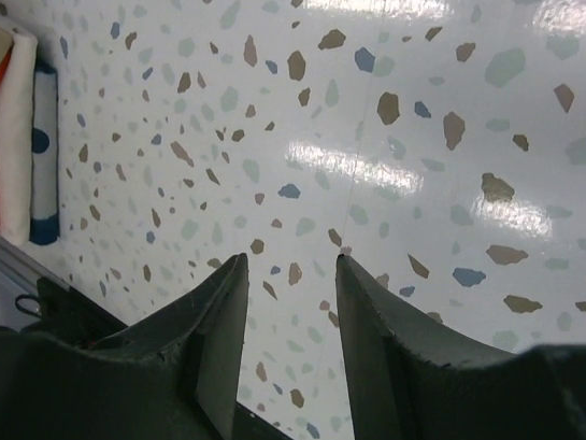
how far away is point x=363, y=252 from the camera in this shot about 0.292m
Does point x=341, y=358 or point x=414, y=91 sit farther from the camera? point x=341, y=358
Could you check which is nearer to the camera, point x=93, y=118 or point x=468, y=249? point x=468, y=249
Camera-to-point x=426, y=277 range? about 0.272m
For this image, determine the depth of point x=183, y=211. about 0.389m
